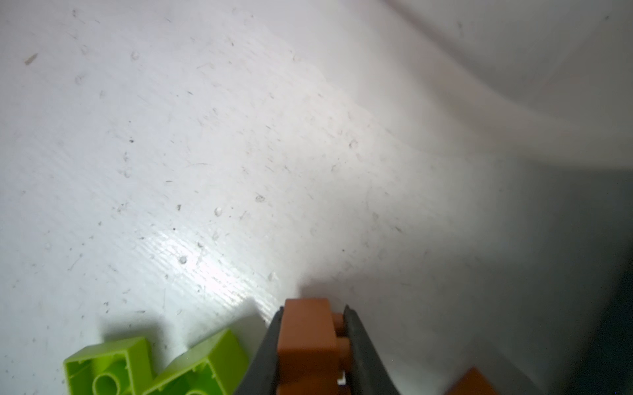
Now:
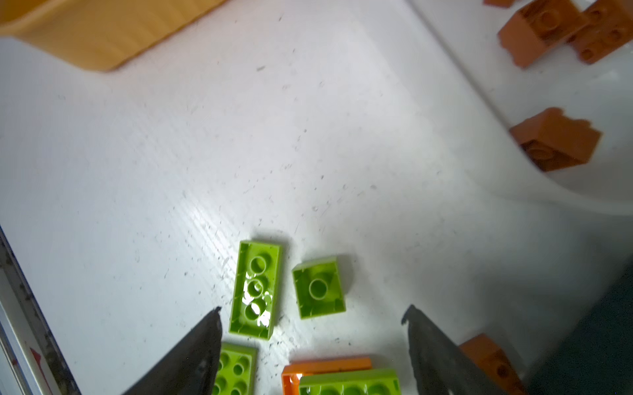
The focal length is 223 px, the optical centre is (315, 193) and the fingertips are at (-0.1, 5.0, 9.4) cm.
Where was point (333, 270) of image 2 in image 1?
[209, 372]
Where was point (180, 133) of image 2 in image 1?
out of view
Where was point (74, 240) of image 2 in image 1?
out of view
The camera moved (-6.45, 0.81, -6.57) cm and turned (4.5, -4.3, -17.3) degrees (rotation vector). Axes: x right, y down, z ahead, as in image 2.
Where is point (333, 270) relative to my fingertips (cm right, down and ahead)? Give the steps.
Match in image 1: (209, 372)
Lens distortion: small
With the camera's turn undone = (209, 372) rotated by (-4.5, 4.3, 17.3) degrees = (172, 355)
Parallax in x = 172 - 333 = -161 px
Pixels from centre = 172 - 315 = -143 px
Depth = (focal length * move right - pixels from centre * move ahead) / parallax = (223 * (-6.45) - (-143) * (-6.57)) / (-161) = (-1438.35 - 939.51) / (-161) = -2377.86 / (-161) = 14.8 cm
Right of the camera: about 1.2 cm
Down from the camera: about 4.8 cm
From the fingertips = (right, down, depth) - fingertips = (1.2, 4.8, 14.8) - (-0.1, 5.0, 9.4) = (1.3, -0.2, 5.4) cm
Between the fingers? no
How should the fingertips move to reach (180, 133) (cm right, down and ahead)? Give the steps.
Match in image 1: out of view, so can't triangulate
Estimated depth: about 20.0 cm
Right of the camera: about -12.2 cm
Down from the camera: about -5.1 cm
From the fingertips = (right, down, depth) - fingertips = (-12.2, -5.1, 20.0) - (-0.1, 5.0, 9.4) = (-12.1, -10.1, 10.6) cm
Between the fingers? no
